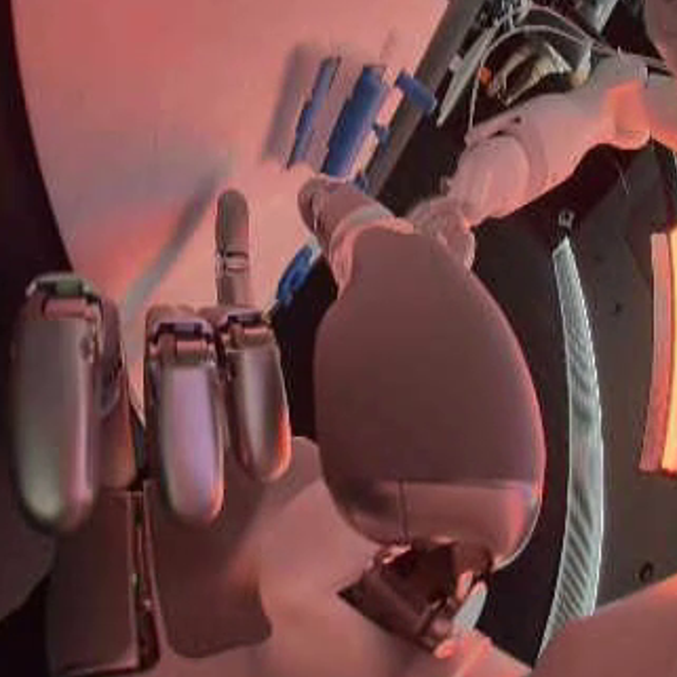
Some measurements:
i need the depth for the spot at <311, 129>
Give it in m. Round it. Just the number. Answer: 0.14
From the camera, how far is the spot at <249, 53>? Give it in m. Round it. Just the number. Answer: 0.08
How far is the spot at <279, 136> located from the spot at <389, 53>? Give it in m. Round it. Just the number. Answer: 0.14
